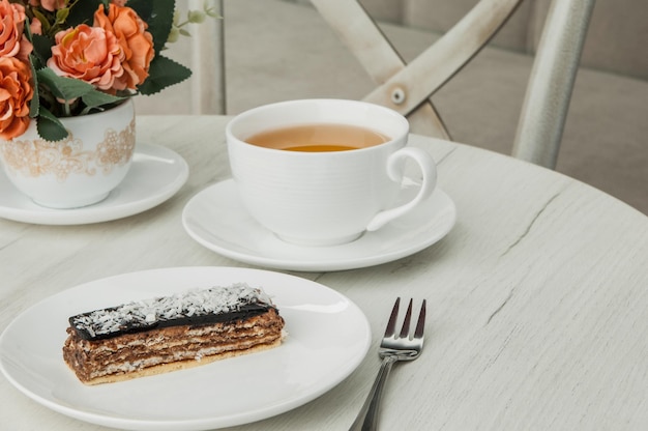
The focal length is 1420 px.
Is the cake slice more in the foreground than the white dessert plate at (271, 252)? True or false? True
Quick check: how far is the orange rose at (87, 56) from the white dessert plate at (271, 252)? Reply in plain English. My estimate is 14.8 centimetres.
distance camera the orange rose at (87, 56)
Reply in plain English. Close to 78.1 centimetres.
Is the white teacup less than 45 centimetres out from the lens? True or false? False
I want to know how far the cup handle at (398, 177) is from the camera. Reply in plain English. The camera is 78.2 centimetres from the cup handle at (398, 177).
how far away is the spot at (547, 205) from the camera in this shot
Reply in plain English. 84.8 centimetres.
